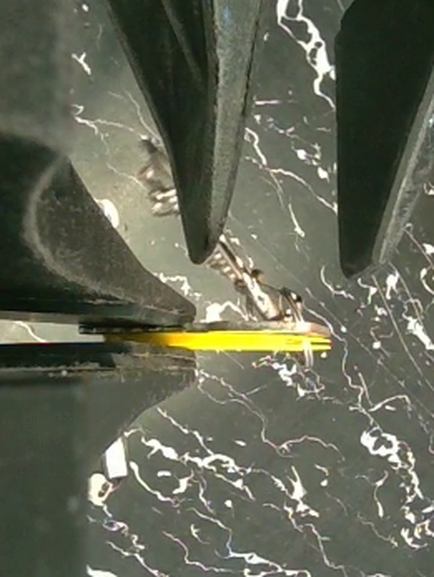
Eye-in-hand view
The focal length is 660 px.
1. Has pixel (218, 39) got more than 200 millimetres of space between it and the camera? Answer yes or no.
no
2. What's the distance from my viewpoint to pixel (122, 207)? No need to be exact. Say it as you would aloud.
four hundred seventy-three millimetres
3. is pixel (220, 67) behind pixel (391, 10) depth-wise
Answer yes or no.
no
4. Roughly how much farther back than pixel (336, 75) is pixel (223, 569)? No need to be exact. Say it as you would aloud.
three hundred ninety-two millimetres
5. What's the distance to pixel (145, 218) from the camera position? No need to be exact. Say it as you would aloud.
four hundred seventy-nine millimetres
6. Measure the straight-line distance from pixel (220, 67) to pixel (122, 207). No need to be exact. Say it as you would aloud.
three hundred forty-eight millimetres
